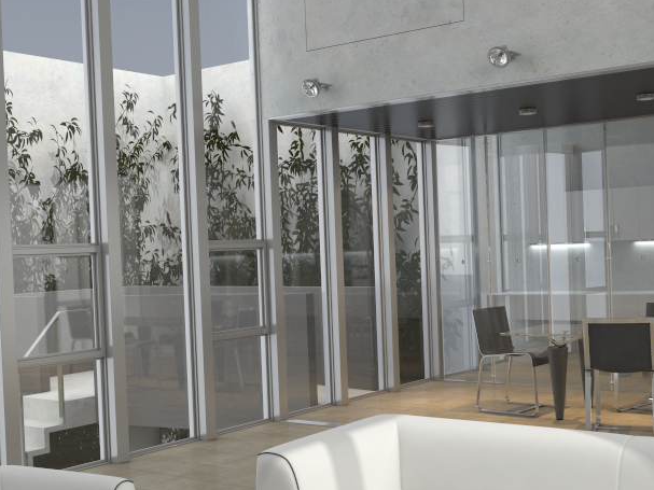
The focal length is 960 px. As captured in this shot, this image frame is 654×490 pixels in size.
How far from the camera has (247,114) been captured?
27.7 feet

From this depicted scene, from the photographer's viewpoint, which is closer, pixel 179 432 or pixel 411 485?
pixel 411 485

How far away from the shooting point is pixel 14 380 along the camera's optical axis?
6.39m

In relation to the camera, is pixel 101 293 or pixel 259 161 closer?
pixel 101 293

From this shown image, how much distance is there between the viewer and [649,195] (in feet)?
30.1

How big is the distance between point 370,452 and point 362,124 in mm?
5331

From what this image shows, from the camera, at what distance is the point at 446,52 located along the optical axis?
24.2 feet

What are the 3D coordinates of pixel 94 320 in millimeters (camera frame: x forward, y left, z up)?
(7057, 1706, -555)

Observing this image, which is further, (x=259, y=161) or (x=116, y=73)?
(x=259, y=161)

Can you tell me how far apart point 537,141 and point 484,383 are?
8.68ft

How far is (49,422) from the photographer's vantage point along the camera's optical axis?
6.72 m

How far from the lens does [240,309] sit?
8.30 metres

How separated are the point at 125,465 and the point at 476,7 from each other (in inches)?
169

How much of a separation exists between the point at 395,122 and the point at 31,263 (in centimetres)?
382

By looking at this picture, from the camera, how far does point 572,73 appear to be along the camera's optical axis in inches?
265

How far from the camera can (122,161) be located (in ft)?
24.0

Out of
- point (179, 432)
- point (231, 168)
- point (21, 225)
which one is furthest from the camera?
point (231, 168)

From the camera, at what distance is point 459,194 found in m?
10.5

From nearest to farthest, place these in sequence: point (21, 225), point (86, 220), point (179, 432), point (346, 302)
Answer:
point (21, 225)
point (86, 220)
point (179, 432)
point (346, 302)

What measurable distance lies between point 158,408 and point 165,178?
1.82 metres

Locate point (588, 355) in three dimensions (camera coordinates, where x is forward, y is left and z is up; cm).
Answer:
(726, -201, -85)

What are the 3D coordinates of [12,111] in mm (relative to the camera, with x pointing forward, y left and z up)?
(6584, 2133, 905)

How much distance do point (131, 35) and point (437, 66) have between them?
7.77 ft
